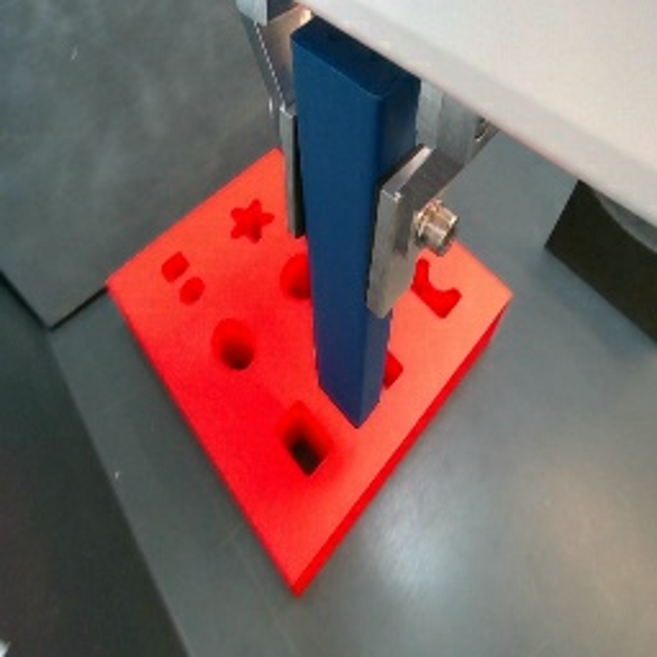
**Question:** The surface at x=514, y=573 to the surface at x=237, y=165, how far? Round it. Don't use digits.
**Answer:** fourteen inches

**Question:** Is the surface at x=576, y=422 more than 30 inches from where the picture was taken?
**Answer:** no

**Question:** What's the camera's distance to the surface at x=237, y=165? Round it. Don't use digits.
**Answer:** seventeen inches

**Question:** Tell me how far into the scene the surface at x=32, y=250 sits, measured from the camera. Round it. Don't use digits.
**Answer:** thirteen inches

